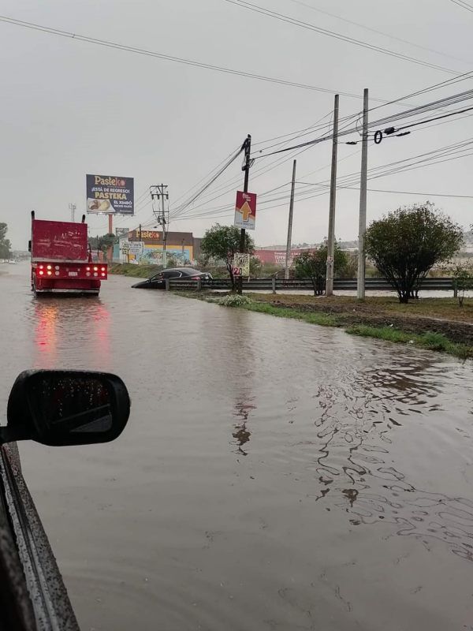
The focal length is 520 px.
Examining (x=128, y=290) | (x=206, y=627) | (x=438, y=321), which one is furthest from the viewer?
(x=128, y=290)

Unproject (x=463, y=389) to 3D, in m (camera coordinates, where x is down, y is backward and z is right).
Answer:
(0.94, -6.71, 2.91)

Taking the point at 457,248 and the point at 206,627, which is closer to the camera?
the point at 206,627

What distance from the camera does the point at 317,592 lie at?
2.53 m

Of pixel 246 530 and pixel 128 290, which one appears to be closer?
pixel 246 530

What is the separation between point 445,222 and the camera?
20875 mm

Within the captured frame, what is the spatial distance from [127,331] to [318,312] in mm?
7089

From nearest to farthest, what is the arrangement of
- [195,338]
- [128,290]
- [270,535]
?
[270,535], [195,338], [128,290]

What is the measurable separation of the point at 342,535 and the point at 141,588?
1.20 meters

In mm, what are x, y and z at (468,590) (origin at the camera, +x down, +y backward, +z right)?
(1348, -2574, 1139)

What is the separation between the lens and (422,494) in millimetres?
3641

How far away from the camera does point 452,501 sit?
353cm

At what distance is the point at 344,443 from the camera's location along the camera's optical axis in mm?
4625

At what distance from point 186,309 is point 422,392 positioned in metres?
11.7

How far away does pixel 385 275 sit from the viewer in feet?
73.2

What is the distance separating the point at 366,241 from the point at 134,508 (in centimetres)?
2013

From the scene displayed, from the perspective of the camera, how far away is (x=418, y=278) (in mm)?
22250

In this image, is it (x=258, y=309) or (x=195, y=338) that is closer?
(x=195, y=338)

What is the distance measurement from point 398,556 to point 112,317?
1226 centimetres

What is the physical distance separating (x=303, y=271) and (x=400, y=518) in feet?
80.3

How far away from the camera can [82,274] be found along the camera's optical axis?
835 inches

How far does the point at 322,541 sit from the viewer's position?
300 centimetres

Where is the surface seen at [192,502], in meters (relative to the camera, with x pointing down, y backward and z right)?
(1.23, -3.43, -0.29)
